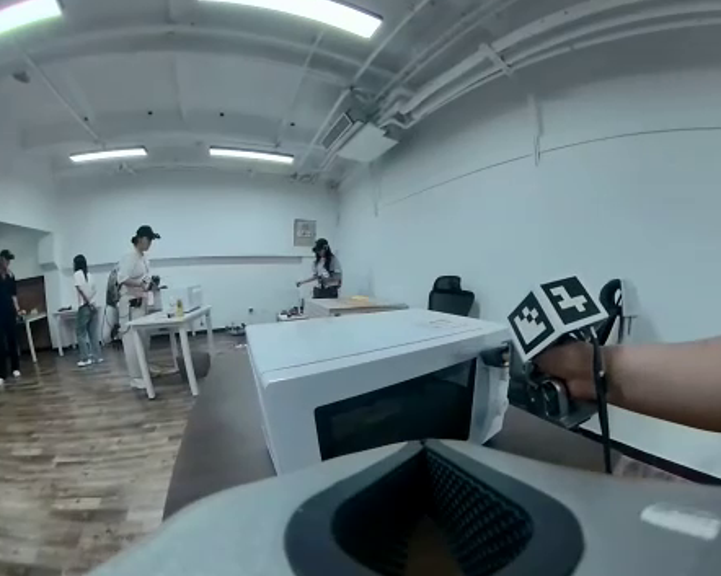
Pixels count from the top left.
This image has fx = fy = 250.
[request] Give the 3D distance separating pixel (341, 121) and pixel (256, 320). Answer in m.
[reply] Around 3.861 meters, point to point.
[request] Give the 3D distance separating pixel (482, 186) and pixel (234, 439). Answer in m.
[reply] Around 2.503 meters, point to point.
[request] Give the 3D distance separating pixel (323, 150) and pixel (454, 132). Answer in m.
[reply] Around 2.531 meters, point to point.
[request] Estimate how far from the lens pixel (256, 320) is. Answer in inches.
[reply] Close to 195.8 inches.
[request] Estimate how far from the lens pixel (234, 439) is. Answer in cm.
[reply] Roughly 47.9 centimeters.
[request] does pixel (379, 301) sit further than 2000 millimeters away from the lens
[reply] yes
